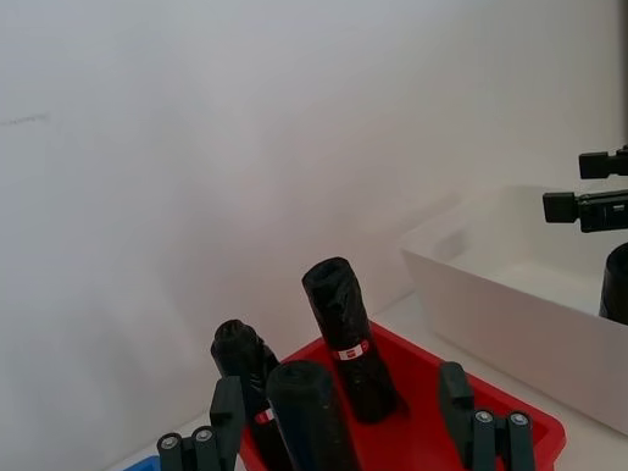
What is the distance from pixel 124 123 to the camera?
0.450m

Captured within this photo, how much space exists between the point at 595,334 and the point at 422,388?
151mm

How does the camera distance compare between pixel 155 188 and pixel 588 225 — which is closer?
pixel 588 225

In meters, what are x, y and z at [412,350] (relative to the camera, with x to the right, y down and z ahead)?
(0.088, 0.102, 0.427)

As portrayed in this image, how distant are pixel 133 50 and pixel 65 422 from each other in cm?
36.3

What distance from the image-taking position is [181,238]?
49.5 centimetres

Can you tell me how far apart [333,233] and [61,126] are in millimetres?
309

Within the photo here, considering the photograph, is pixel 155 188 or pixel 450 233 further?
pixel 450 233

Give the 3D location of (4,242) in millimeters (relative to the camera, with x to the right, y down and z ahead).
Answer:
(-270, 6, 420)

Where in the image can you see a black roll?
[309, 420]

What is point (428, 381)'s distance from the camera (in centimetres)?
41.7

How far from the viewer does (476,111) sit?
2.171 ft

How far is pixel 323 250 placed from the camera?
0.582 m

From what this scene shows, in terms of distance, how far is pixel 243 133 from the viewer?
1.663 feet

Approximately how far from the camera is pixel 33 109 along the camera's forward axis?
413 mm

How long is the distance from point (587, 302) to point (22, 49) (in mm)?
603

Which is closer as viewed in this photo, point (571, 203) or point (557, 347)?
point (571, 203)

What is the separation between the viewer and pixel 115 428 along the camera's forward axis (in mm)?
497
